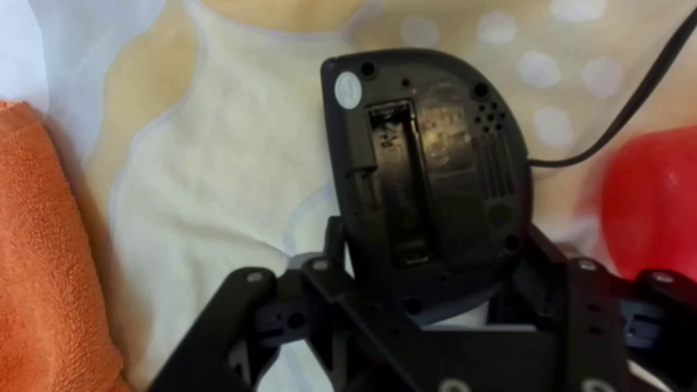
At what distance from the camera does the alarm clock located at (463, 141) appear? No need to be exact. Looks like 5 inches.
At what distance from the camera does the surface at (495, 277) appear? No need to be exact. Looks like 5 inches.
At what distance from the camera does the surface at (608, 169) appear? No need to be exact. Looks like 6 inches.
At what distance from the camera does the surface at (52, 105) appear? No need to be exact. Looks like 8 inches.
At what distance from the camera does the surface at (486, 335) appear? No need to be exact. Looks like 4 inches.
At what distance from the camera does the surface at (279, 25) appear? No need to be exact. Looks like 7 inches.
